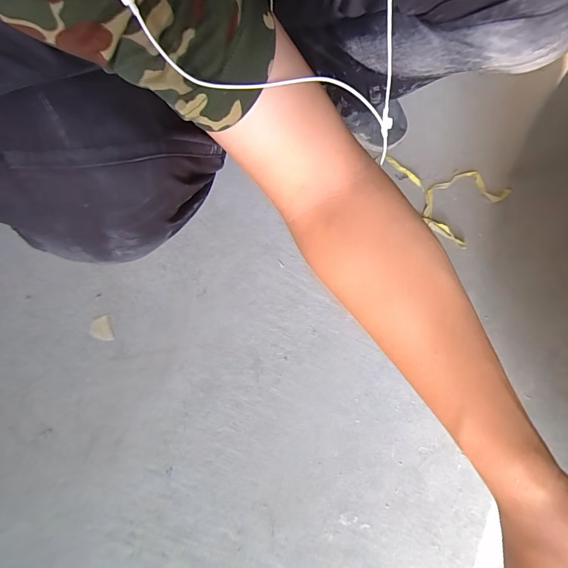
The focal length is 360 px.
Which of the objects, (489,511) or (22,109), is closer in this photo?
(22,109)

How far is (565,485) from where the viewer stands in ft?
0.68

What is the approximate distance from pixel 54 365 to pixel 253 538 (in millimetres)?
368

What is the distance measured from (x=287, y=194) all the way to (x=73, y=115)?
13.4 centimetres

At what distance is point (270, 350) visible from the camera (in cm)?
53.0

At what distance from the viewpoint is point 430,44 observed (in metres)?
0.30

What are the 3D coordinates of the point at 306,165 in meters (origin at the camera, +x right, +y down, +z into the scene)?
(0.015, -0.078, 0.234)

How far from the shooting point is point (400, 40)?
0.33 m

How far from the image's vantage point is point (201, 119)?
213mm

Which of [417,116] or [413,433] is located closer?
[413,433]

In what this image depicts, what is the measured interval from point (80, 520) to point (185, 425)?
0.18m

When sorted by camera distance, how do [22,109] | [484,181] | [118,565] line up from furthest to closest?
[484,181], [118,565], [22,109]

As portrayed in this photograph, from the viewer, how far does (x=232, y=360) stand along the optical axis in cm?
52.5

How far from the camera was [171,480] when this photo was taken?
486 mm

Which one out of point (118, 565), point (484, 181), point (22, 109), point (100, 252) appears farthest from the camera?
point (484, 181)

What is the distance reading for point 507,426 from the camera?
8.72 inches

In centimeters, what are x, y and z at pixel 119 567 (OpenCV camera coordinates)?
(-21.3, 36.6, 46.3)

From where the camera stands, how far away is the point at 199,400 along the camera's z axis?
51.3 cm

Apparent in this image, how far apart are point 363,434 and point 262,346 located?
0.19 m

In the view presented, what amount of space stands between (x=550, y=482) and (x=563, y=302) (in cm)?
43.3

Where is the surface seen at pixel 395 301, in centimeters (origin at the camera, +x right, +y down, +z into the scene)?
(7.8, 1.2, 25.0)

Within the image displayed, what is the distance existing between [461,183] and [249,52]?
504mm

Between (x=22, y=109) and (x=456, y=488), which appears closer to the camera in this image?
(x=22, y=109)
